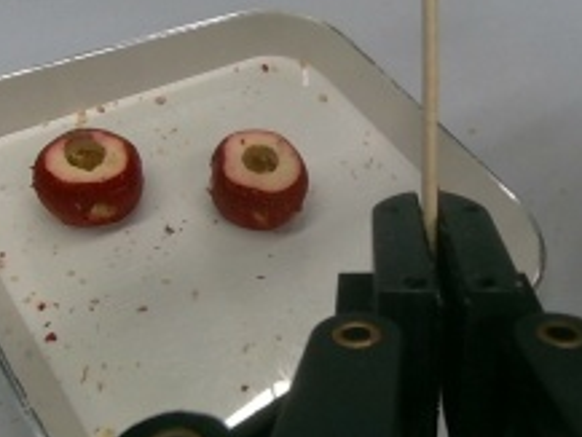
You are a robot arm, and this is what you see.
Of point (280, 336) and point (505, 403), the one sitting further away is point (280, 336).
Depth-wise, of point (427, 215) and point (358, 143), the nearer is point (427, 215).
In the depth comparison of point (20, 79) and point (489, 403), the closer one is point (489, 403).
